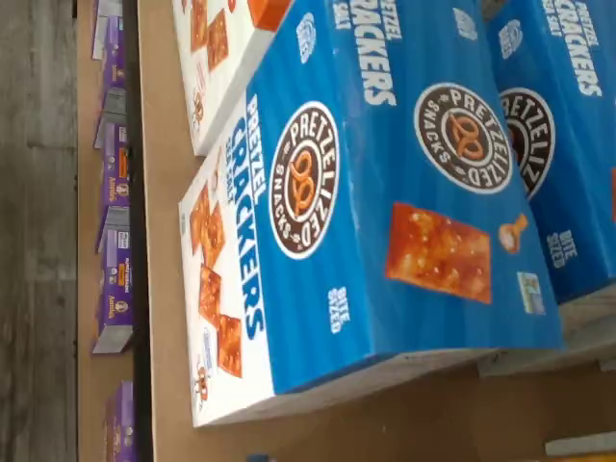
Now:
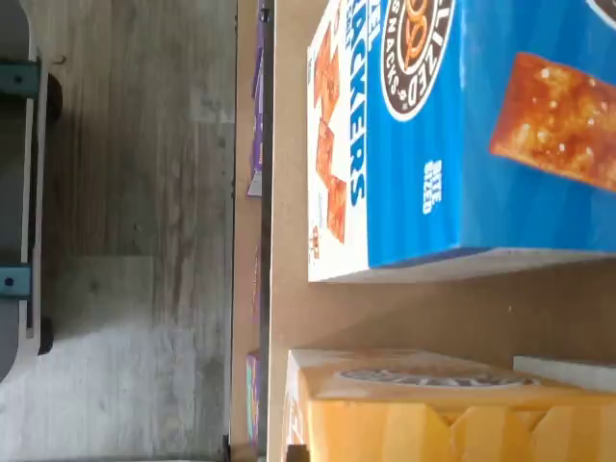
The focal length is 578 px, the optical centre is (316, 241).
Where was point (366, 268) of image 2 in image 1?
[270, 395]
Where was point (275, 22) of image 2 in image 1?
[146, 182]
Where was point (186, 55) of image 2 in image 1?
[20, 214]
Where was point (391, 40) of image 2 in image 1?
[278, 196]
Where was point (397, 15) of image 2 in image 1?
[282, 176]
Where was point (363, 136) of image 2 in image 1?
[257, 275]
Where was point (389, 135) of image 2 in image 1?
[285, 272]
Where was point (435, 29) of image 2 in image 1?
[322, 186]
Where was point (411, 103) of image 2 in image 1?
[306, 244]
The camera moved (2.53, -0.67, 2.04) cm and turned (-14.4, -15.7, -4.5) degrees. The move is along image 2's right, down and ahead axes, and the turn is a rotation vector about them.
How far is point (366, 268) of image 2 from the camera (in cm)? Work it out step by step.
Same point in image 1: (270, 395)
Lens distortion: small
Corrected for the turn = (270, 395) rotated by (14.4, 15.7, 4.5) degrees = (423, 249)
Parallax in x = 423 − 366 = 57 px
Pixels from centre = 423 − 316 = 107 px
Depth = (focal length × move right − pixels from centre × move ahead) ÷ parallax = (578 × 2.53 − 107 × 2.04) ÷ 57 = (1462.34 − 218.28) ÷ 57 = 1244.06 ÷ 57 = 21.8 cm
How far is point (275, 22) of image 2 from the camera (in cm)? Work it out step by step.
Same point in image 1: (146, 182)
Lens distortion: small
Corrected for the turn = (146, 182) rotated by (14.4, 15.7, 4.5) degrees = (316, 26)
Parallax in x = 316 − 275 = 41 px
Pixels from centre = 316 − 316 = 0 px
Depth = (focal length × move right − pixels from centre × move ahead) ÷ parallax = (578 × 2.53 − 0 × 2.04) ÷ 41 = (1462.34 − 0) ÷ 41 = 1462.34 ÷ 41 = 35.7 cm
